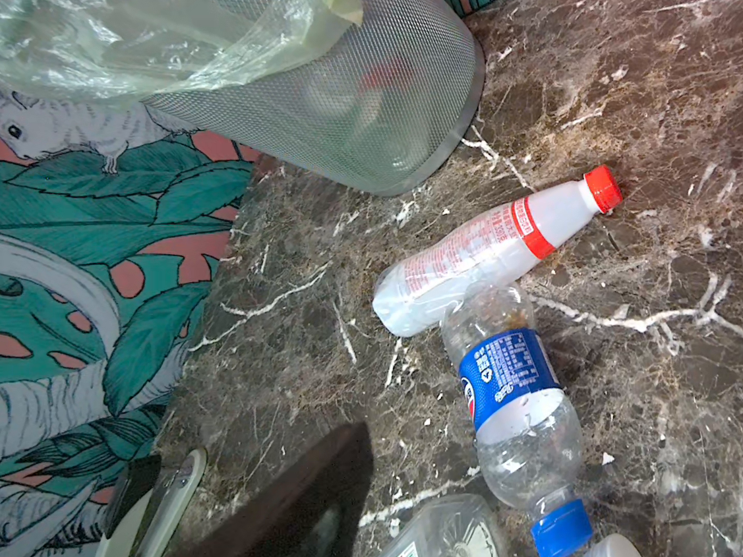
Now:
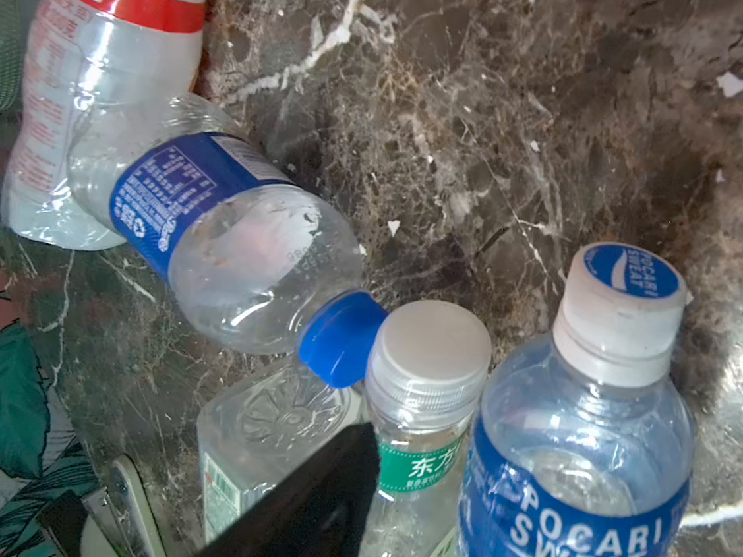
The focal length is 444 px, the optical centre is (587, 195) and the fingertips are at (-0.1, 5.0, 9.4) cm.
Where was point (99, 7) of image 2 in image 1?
[521, 235]
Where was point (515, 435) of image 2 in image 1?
out of view
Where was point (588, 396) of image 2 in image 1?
out of view
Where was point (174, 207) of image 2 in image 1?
[514, 378]
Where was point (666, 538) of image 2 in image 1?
out of view
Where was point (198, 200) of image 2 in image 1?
[528, 381]
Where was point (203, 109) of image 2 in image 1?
[517, 297]
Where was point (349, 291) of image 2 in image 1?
[562, 486]
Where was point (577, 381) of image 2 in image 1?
out of view
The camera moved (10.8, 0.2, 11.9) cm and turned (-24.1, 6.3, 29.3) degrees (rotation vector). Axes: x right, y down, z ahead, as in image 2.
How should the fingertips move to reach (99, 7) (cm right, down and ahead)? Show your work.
In image 1: (521, 235)
Lens distortion: small
With the camera's turn undone = (521, 235) rotated by (24.1, -6.3, -29.3) degrees = (449, 93)
Disparity in x = 449 - 99 = 350 px
Pixels from centre = 449 - 587 = -138 px
Depth = (focal length · move right - pixels from centre · move ahead) / disparity = (444 · 10.8 - (-138) · 11.9) / 350 = (4795.2 - (-1642.2)) / 350 = 6437.4 / 350 = 18.4 cm
Right of the camera ≈ -20.3 cm
Down from the camera ≈ -7.4 cm
Offset = (right, down, depth) - fingertips = (-20.3, -7.4, 18.4) - (-0.1, 5.0, 9.4) = (-20.2, -12.4, 9.0) cm
Between the fingers? no
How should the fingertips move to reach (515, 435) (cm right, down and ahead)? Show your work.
In image 1: out of view, so can't triangulate
Depth ≈ 10.9 cm
Right of the camera ≈ -1.8 cm
Down from the camera ≈ 5.5 cm
Offset = (right, down, depth) - fingertips = (-1.8, 5.5, 10.9) - (-0.1, 5.0, 9.4) = (-1.7, 0.5, 1.5) cm
Between the fingers? maybe
